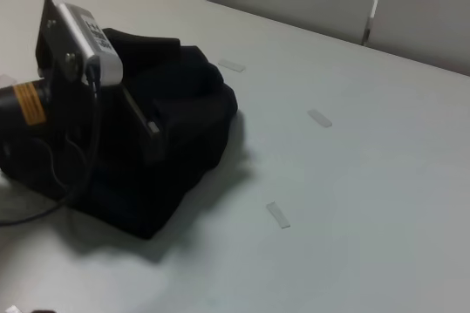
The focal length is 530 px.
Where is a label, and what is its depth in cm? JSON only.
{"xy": [26, 93], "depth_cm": 37.1}
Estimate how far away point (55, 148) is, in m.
0.412
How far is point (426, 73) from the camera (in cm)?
63.4
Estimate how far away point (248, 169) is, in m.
0.506
